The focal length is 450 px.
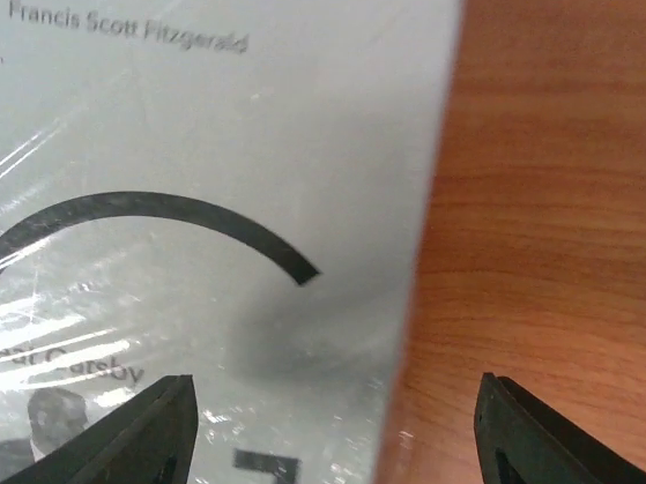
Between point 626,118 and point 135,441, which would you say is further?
point 626,118

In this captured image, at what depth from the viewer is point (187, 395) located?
0.300 feet

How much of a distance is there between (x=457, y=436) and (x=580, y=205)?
0.089 m

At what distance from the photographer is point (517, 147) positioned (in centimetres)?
15.2

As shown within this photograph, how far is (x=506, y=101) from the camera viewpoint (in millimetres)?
153

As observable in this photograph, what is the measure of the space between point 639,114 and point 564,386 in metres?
0.089

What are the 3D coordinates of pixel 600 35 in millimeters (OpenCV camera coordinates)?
(89, -66, 142)

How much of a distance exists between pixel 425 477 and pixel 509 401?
0.333ft

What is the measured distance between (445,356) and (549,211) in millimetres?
61

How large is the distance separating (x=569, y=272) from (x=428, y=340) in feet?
0.171

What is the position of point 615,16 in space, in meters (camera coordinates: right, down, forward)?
(0.093, -0.072, 0.140)

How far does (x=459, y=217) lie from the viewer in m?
0.159

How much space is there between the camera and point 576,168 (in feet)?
0.474

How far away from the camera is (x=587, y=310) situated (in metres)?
0.142

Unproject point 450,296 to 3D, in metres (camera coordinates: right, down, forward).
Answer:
(0.045, 0.019, 0.160)

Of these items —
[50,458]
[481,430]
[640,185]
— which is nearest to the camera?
[50,458]

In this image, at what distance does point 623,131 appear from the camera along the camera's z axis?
139 millimetres

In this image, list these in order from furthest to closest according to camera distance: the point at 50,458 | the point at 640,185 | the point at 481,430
the point at 640,185 > the point at 481,430 > the point at 50,458

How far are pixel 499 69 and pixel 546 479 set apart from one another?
13.3cm

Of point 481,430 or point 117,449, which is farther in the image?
point 481,430

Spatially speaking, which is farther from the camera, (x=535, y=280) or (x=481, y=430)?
(x=535, y=280)

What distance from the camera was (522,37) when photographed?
151 millimetres

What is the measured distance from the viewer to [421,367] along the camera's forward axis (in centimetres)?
16.3
